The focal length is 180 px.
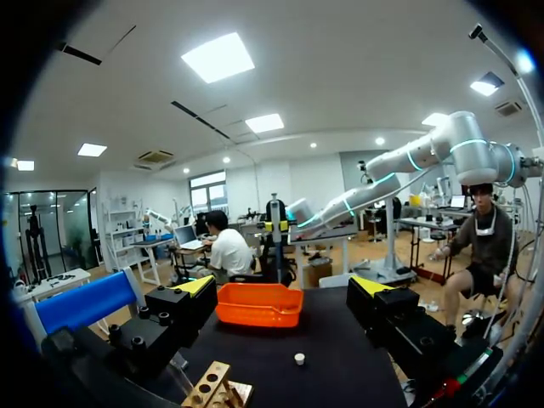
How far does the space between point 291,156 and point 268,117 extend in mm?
2541

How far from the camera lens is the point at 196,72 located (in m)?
1.31

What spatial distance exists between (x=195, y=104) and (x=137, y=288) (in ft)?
8.20

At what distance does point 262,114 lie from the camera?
266.7 cm

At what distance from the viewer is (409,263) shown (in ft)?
7.43

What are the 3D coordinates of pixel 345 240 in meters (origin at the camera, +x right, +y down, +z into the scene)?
(0.682, 0.300, 1.807)

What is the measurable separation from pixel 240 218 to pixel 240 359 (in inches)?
175.05

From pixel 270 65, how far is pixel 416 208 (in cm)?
457.1

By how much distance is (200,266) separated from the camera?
264.4cm

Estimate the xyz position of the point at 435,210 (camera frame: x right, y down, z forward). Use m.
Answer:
(3.628, -0.052, 3.082)

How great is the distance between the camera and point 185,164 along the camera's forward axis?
4.17 metres

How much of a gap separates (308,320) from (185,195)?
21.114 feet

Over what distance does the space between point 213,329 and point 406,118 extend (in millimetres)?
4280

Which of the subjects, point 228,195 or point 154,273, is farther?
point 228,195

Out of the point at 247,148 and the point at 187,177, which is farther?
the point at 187,177

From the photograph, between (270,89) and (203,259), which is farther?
(203,259)

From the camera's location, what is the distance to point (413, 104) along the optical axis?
2.08m

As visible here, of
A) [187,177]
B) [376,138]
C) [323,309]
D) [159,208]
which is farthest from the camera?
[187,177]

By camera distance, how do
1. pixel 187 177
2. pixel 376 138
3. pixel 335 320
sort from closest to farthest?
1. pixel 335 320
2. pixel 376 138
3. pixel 187 177

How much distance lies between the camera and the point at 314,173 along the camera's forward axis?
17.198ft

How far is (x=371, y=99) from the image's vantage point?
2.22 meters

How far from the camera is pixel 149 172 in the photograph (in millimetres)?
4069

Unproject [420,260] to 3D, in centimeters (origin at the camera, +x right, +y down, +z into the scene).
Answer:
(231.7, 79.8, 226.6)
